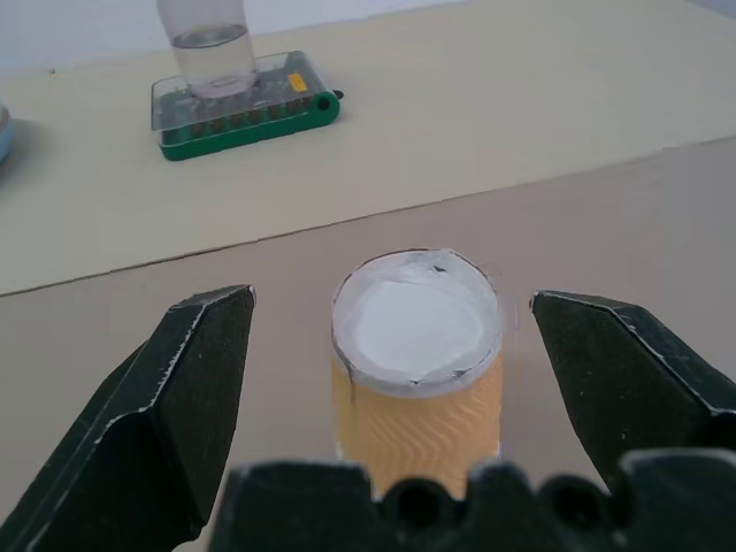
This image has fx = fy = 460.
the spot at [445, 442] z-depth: 0.11 m
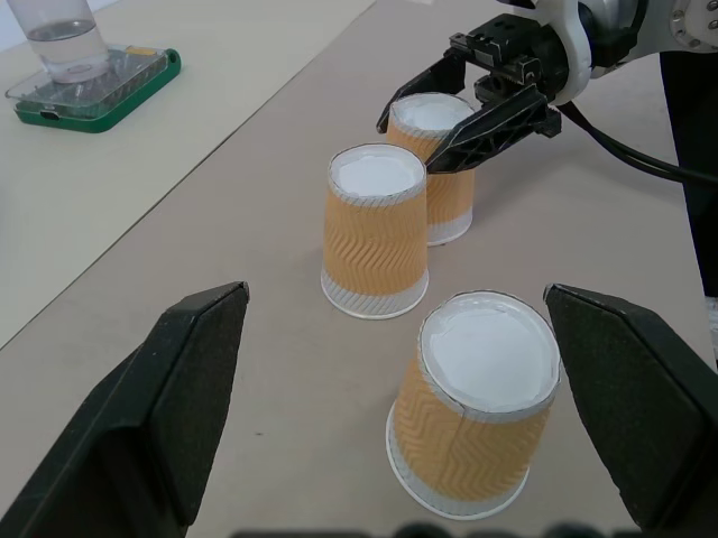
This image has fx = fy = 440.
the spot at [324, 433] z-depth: 0.22 m
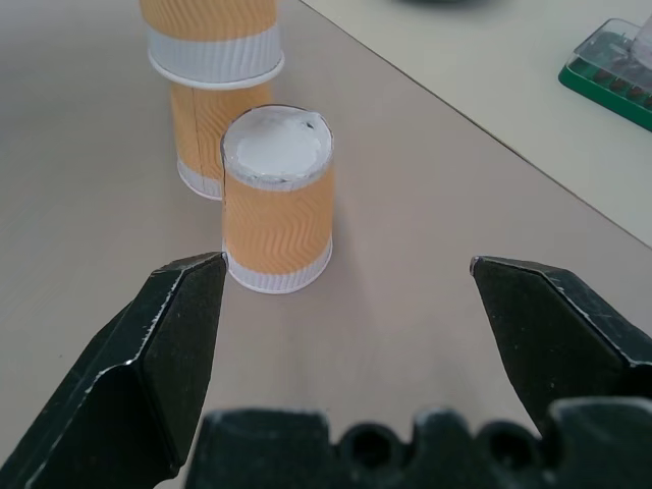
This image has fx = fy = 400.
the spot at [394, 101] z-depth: 0.35 m
